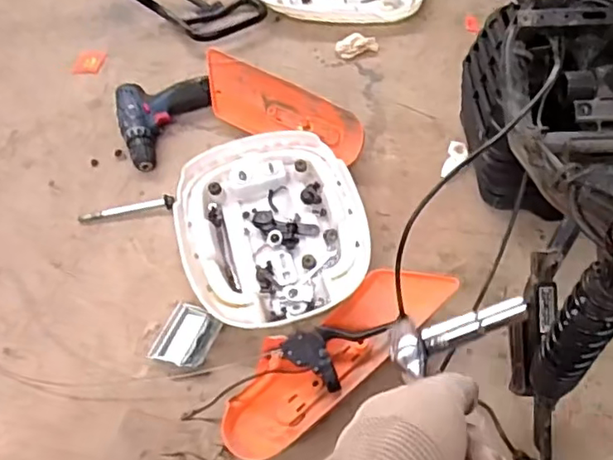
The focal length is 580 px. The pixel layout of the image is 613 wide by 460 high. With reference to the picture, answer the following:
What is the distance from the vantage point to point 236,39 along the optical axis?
1293mm

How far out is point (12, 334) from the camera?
0.893 metres

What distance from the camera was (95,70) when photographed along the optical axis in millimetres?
1281

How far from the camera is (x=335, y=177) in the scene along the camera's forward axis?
976 millimetres

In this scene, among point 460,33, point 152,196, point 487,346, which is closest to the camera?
point 487,346

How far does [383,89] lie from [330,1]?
1.028ft

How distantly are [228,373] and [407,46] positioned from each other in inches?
31.16

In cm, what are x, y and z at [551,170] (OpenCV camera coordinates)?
(22.9, -5.6, 51.8)

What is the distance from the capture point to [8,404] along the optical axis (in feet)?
2.674

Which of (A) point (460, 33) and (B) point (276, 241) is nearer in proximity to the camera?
(B) point (276, 241)

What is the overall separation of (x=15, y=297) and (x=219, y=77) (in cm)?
49.8

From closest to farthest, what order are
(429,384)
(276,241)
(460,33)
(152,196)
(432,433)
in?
(432,433), (429,384), (276,241), (152,196), (460,33)

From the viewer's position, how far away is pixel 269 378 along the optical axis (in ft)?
2.550

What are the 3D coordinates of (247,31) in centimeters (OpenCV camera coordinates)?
(-12.5, -43.5, 130.8)

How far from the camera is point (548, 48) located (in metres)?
0.736

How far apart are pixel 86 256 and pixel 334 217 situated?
39.2 centimetres

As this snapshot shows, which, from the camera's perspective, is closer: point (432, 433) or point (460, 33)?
point (432, 433)

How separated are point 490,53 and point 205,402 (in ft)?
2.101

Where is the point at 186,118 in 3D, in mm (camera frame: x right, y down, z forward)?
(-218, -208, 1132)

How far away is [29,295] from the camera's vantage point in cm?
93.4

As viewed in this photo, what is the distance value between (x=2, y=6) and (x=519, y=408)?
1.482 metres

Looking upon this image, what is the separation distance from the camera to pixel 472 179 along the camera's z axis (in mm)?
958
